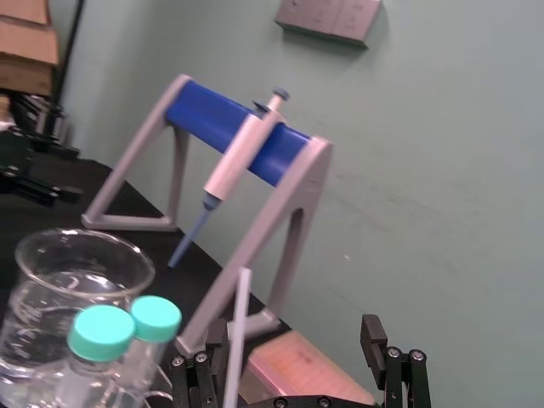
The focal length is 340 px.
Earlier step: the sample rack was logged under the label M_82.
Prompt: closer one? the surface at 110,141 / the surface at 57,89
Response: the surface at 57,89

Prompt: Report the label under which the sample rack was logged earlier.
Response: The sample rack was logged under the label M_82.

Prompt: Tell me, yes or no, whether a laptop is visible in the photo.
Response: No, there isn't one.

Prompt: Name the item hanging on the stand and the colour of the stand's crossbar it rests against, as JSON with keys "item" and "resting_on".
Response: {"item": "pipette", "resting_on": "blue crossbar"}

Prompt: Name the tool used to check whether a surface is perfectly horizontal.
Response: A spirit level.

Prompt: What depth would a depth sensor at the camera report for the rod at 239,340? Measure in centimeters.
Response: 20 centimetres

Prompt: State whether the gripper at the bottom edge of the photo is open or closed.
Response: The gripper is open, with its two fingers spread apart.

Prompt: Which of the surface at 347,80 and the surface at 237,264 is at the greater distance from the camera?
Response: the surface at 347,80

